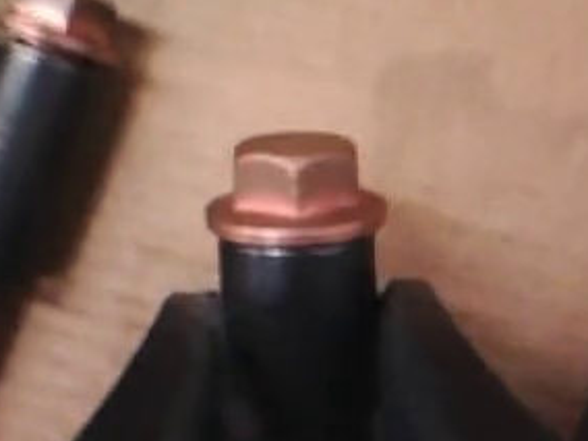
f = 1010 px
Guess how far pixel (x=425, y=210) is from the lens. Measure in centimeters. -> Approx. 14.3 cm.
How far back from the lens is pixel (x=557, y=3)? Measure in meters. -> Approx. 0.143 m.
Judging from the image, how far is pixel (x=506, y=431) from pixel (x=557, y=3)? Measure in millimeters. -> Approx. 76 mm.
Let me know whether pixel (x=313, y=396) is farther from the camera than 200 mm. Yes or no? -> No.
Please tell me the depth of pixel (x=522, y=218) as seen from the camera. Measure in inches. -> Approx. 5.5 in.
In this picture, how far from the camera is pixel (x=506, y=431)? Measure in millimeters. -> Approx. 89 mm.
